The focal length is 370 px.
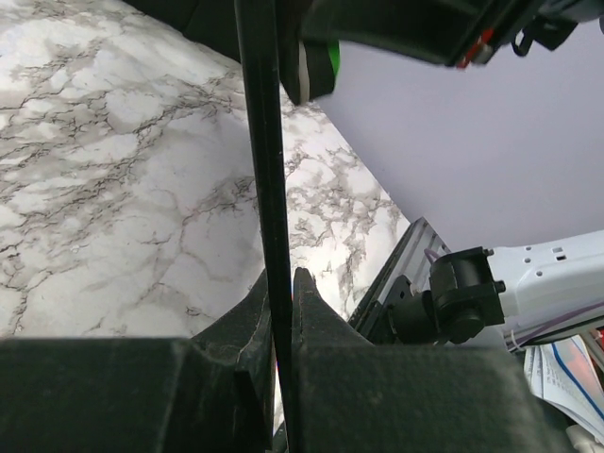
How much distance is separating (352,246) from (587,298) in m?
0.274

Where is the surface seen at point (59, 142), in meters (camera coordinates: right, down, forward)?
(-0.208, -0.075, 0.310)

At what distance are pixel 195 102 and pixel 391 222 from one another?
37.7 cm

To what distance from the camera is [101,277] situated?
0.912ft

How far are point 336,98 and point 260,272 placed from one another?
454 millimetres

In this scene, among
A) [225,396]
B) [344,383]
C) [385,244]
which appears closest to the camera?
[344,383]

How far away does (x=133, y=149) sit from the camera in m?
0.358

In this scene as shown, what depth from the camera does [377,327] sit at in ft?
1.498

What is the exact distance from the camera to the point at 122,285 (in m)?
0.286

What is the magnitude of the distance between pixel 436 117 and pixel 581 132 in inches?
8.57

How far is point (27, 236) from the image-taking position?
0.259 m

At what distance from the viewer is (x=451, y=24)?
0.503 feet

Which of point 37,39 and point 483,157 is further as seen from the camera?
point 483,157

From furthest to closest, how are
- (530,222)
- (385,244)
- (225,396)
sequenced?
(530,222) → (385,244) → (225,396)

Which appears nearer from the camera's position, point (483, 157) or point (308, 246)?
point (308, 246)

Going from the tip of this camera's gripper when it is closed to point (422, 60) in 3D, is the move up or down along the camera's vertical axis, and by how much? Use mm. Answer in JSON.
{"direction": "up", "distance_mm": 95}

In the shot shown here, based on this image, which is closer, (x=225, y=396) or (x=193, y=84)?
(x=225, y=396)

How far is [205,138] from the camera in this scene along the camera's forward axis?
1.432 ft

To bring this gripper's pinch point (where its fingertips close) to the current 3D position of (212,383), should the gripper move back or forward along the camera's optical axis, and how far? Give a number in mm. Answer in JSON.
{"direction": "back", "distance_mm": 102}

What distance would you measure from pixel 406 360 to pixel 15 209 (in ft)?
1.036

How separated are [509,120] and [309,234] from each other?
1.303 ft

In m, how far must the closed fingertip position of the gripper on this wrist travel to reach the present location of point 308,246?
0.314

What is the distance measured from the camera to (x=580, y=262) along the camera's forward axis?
1.138ft

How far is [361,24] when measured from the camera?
0.139 metres

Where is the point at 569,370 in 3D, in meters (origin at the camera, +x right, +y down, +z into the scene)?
(0.524, 0.276, 0.722)

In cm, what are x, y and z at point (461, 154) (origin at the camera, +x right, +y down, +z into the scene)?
(27.9, -13.6, 65.2)

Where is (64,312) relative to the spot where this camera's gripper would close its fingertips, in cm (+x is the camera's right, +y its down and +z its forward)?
(-15.8, 3.7, 10.1)
